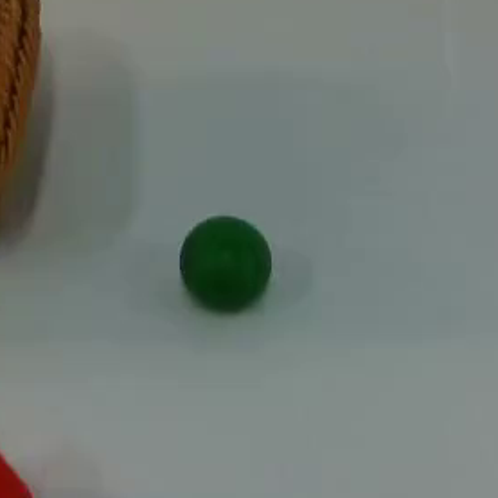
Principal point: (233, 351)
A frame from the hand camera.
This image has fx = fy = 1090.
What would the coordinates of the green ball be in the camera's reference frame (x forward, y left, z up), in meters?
(0.503, 0.004, 0.041)

